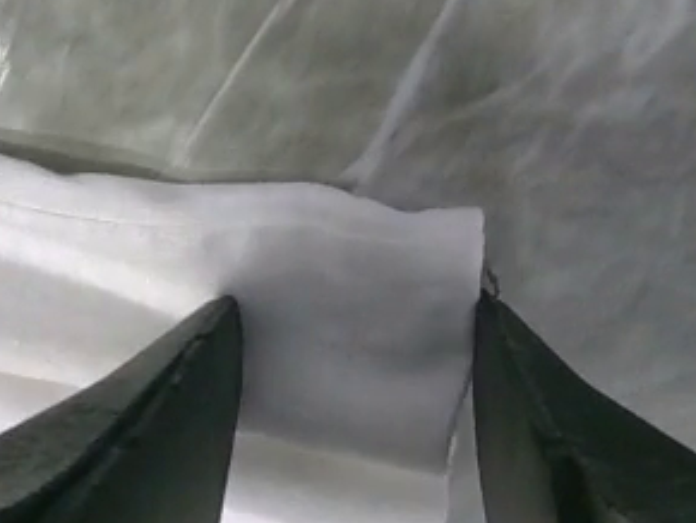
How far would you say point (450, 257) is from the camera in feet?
0.486

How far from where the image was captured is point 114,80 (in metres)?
0.131

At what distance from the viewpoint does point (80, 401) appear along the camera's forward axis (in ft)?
0.340

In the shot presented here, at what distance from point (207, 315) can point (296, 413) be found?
3.5 centimetres

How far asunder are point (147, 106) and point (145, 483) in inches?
2.30

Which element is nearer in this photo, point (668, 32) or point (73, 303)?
point (668, 32)

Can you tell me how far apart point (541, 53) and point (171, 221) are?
60 millimetres

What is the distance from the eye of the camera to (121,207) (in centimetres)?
14.2

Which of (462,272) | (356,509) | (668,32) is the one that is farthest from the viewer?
(356,509)

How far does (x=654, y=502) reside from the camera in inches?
2.84

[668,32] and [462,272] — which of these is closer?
[668,32]

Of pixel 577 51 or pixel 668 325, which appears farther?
pixel 668 325

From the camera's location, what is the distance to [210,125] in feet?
0.443

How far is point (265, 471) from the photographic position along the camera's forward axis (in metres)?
0.174

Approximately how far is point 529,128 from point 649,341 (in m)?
0.047

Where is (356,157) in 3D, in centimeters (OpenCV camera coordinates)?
(0.1, -1.5, 13.8)

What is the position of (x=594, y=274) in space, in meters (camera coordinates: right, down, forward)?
(0.040, 0.002, 0.151)

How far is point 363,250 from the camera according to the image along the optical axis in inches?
5.81

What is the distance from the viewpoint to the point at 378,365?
160 millimetres

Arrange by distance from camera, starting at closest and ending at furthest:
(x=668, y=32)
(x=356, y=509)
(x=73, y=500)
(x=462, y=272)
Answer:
(x=73, y=500) < (x=668, y=32) < (x=462, y=272) < (x=356, y=509)

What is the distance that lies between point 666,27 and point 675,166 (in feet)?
0.074

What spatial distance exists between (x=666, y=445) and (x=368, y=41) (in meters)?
0.068

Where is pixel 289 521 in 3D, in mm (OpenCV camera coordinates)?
(-11, 48, 180)
